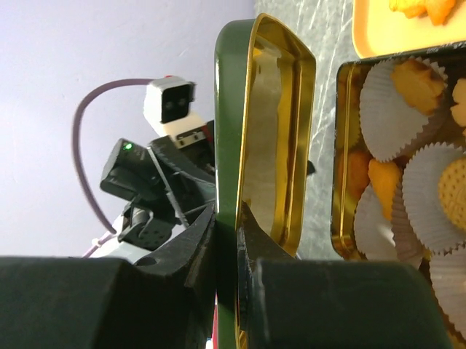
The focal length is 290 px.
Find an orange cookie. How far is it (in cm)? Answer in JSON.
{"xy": [421, 86], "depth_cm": 18.7}
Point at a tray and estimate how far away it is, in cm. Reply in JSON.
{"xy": [382, 32], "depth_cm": 24.8}
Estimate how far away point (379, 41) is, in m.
0.254
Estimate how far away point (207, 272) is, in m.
0.099
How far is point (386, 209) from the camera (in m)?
0.242
